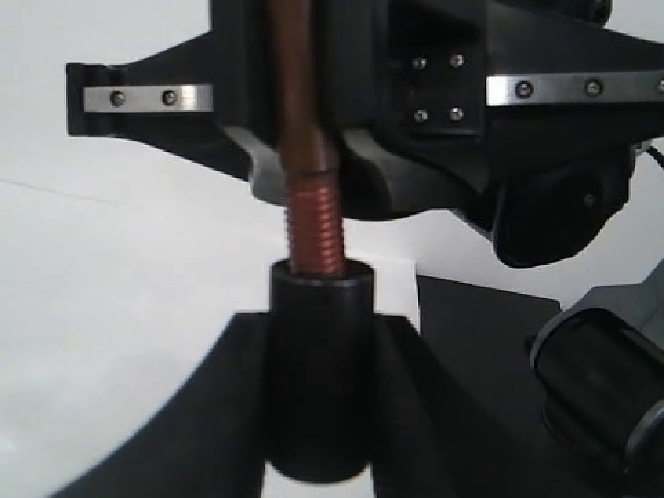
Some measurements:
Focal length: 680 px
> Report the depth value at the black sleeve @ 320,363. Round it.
It's about 0.11 meters away.
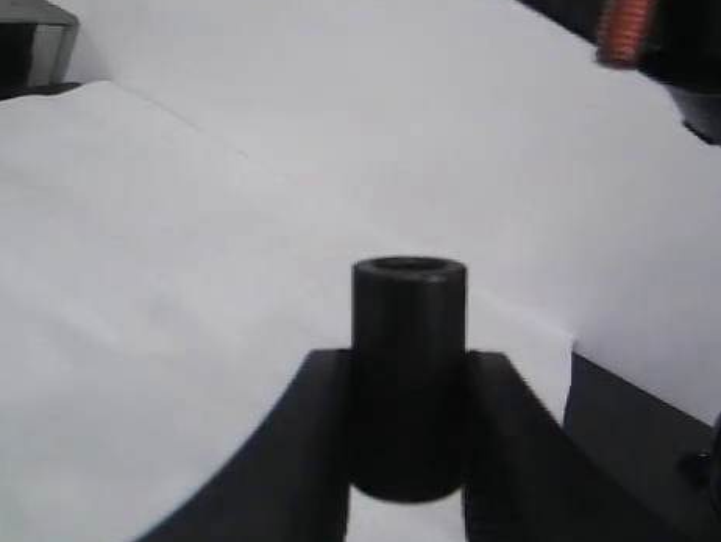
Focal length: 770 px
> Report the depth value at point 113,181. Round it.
It's about 0.66 meters away.
